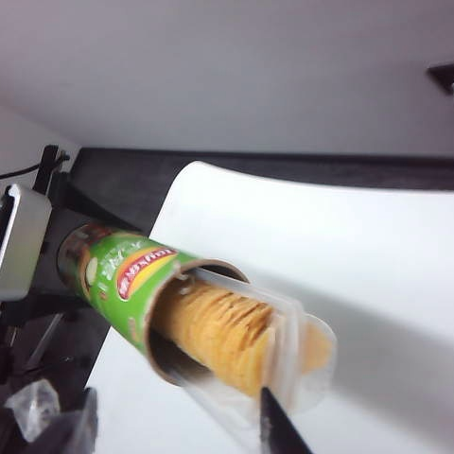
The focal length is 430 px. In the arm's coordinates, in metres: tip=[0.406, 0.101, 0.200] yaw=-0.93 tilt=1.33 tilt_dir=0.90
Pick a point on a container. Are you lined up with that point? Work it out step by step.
Container: at (290, 364)
Where the gripper would land if lowered vertically: right of the image
Offset right in the image ≈ -0.031 m
Offset up in the image ≈ 0.038 m
Image right, in the arm's axes = (cos(yaw), sin(yaw)) = (cos(-0.93), sin(-0.93)) = (0.598, -0.802)
Image up, in the arm's axes = (-sin(yaw), cos(yaw)) = (0.802, 0.598)
Move = offset right × image right + offset up × image up = -0.031 × (0.598, -0.802) + 0.038 × (0.802, 0.598) = (0.012, 0.048) m
New position = tip + move = (0.406, 0.101) + (0.012, 0.048) = (0.418, 0.149) m
Distance to move = √(0.012² + 0.048²) = 0.049 m
Lined up (within 0.02 m)? 0.049 ≥ 0.02, so no
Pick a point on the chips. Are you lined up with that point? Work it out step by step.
Chips: at (219, 331)
Where the gripper would land if lowered vertically: right of the image
Offset right in the image ≈ -0.059 m
Offset up in the image ≈ 0.056 m
Image right, in the arm's axes = (cos(yaw), sin(yaw)) = (cos(-0.93), sin(-0.93)) = (0.598, -0.802)
Image up, in the arm's axes = (-sin(yaw), cos(yaw)) = (0.802, 0.598)
Move = offset right × image right + offset up × image up = -0.059 × (0.598, -0.802) + 0.056 × (0.802, 0.598) = (0.010, 0.081) m
New position = tip + move = (0.406, 0.101) + (0.010, 0.081) = (0.416, 0.182) m
Distance to move = √(0.010² + 0.081²) = 0.082 m
Lined up (within 0.02 m)? 0.082 ≥ 0.02, so no
